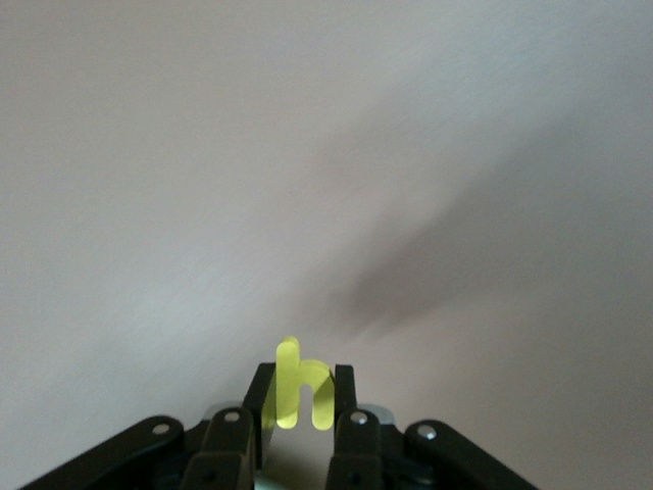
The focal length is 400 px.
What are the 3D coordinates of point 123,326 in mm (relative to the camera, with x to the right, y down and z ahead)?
(-121, 45, 231)

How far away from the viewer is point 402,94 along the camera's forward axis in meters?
0.212

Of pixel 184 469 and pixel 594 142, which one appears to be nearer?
pixel 184 469

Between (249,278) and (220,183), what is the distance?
5.6 centimetres

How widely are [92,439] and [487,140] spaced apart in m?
0.289

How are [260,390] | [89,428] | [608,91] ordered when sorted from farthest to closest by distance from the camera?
1. [89,428]
2. [608,91]
3. [260,390]

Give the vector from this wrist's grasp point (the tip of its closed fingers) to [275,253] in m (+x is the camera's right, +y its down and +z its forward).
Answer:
(-0.020, -0.060, 0.059)

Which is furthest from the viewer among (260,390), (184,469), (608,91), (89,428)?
(89,428)

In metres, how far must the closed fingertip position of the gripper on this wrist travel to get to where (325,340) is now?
0.063

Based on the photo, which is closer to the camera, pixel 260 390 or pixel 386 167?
pixel 260 390

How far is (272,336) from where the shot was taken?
0.227 meters

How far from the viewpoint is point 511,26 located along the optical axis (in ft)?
0.675

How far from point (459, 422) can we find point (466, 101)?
0.587 ft

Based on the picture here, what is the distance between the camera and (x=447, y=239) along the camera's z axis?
217 mm

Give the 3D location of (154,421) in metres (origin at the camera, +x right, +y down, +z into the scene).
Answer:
(-0.049, 0.048, 0.110)

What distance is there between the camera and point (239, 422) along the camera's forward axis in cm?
11.4

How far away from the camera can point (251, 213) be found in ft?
0.727

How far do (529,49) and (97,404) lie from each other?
0.317m

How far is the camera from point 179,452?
10.7 cm

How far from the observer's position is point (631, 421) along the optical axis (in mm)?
222

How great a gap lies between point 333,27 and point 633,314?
0.227 metres

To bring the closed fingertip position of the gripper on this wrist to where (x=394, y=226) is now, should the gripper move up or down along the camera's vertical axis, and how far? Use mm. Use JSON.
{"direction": "up", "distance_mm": 75}

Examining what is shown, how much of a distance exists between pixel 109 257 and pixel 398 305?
16.8 cm

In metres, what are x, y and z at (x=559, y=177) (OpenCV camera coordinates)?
(0.124, -0.039, 0.212)

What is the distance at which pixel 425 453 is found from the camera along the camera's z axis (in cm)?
10.2

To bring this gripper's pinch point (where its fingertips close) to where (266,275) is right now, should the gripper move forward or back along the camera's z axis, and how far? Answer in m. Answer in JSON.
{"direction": "forward", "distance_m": 0.060}
